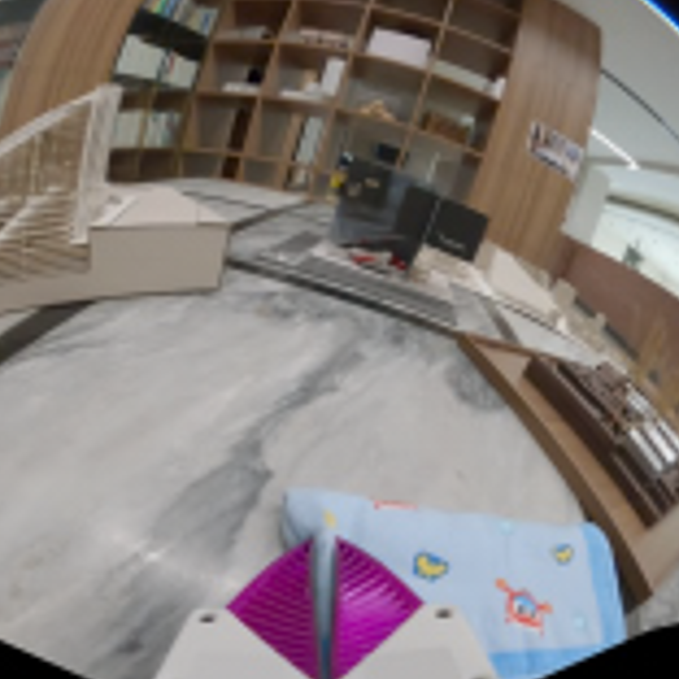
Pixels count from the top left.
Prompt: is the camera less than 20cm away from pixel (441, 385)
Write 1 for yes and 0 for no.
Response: 0

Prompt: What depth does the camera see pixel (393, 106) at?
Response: Pixel (393, 106) appears at a camera distance of 316.3cm.

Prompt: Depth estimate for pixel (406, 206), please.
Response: Relative to the camera, pixel (406, 206) sits at a depth of 63.4cm.

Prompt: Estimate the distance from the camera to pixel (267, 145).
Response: Along the camera's viewing axis, pixel (267, 145) is 318.2cm out.

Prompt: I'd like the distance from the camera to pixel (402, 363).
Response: In camera coordinates, pixel (402, 363) has a depth of 42.6cm.

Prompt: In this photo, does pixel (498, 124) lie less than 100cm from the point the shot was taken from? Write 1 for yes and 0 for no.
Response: 0

